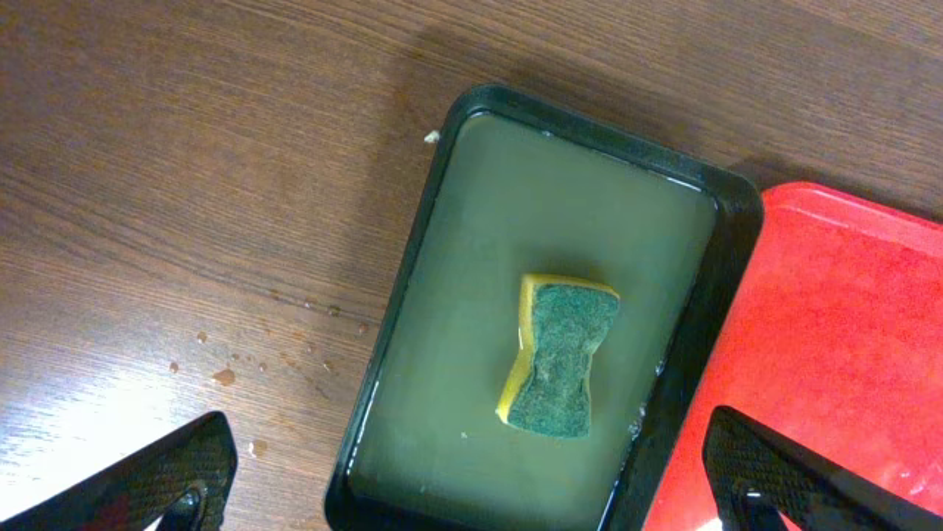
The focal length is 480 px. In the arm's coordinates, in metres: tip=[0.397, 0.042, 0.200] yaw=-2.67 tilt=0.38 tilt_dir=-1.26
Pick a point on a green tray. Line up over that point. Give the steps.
Green tray: pixel (428, 280)
Spot straight below the gripper: (452, 293)
Gap right in the image ≈ -0.015 m
Gap up in the image ≈ 0.008 m
Image right, in the arm's axes = (cos(yaw), sin(yaw)) = (cos(-2.67), sin(-2.67)) = (-0.891, -0.454)
Image up, in the arm's axes = (-sin(yaw), cos(yaw)) = (0.454, -0.891)
Move = gap right × image right + gap up × image up = -0.015 × (-0.891, -0.454) + 0.008 × (0.454, -0.891) = (0.017, 0.000) m
Goal = tip + move = (0.397, 0.042) + (0.017, 0.000) = (0.414, 0.042) m
Length of the move = √(0.017² + 0.000²) = 0.017 m
Lined up before moving (within 0.02 m)? 0.017 < 0.02, so yes
